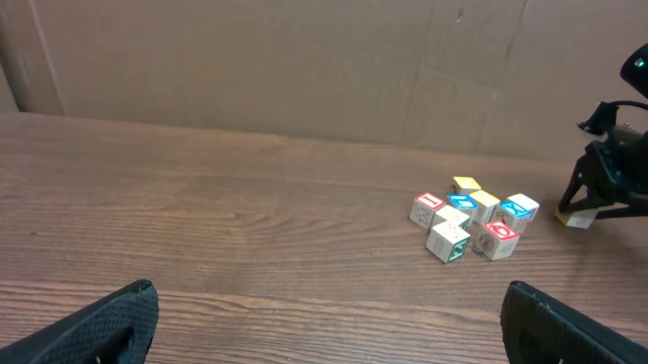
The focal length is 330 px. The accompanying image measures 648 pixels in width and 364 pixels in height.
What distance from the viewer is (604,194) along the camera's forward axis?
0.372 metres

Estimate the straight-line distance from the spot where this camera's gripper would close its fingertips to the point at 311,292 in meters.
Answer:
0.222

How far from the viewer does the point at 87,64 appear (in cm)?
58.2

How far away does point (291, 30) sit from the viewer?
1.775 feet

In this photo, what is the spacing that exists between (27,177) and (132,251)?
226 mm

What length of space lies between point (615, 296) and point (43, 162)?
2.374ft

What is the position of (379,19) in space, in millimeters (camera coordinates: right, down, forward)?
(86, -264, 528)

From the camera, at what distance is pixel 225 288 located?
0.985 ft

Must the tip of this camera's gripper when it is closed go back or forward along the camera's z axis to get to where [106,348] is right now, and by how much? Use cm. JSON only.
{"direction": "back", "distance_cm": 1.9}

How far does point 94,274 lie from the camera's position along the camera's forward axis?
30.0 centimetres

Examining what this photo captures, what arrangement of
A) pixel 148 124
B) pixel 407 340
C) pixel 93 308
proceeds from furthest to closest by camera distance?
pixel 148 124, pixel 407 340, pixel 93 308

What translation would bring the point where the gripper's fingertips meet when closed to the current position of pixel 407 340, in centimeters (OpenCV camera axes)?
(6.9, 9.8, 17.8)

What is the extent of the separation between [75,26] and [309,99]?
41.3 cm

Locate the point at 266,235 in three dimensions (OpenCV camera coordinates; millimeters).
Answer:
(-66, 59, 370)

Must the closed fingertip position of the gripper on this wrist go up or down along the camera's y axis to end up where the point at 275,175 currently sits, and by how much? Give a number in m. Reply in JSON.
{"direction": "up", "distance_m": 0.045}

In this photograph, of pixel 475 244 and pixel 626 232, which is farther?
pixel 626 232

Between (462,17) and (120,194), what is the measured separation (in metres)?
0.565

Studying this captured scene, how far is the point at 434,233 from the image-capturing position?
0.360 meters

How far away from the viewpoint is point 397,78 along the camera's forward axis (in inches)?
22.54

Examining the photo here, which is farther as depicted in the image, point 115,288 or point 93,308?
point 115,288

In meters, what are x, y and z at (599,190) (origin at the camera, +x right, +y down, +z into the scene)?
(0.319, 0.009, 0.378)

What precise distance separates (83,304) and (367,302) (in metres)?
0.242

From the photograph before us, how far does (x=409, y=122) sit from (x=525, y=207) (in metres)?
0.262

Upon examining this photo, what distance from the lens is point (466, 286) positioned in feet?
1.089

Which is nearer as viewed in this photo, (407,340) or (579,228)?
(407,340)

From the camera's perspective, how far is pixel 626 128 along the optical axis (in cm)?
40.7

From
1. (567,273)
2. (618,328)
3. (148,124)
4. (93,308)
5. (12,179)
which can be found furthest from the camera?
(148,124)
